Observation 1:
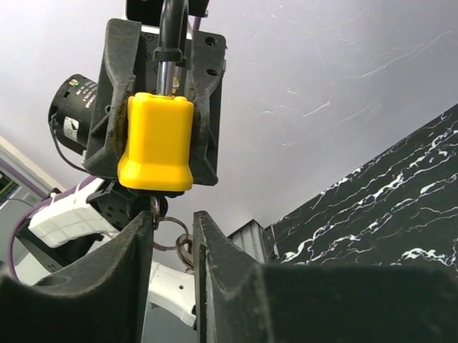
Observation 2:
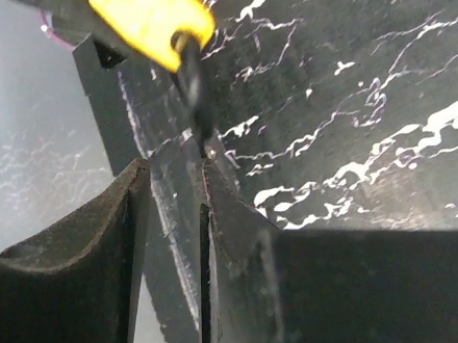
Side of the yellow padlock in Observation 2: left.
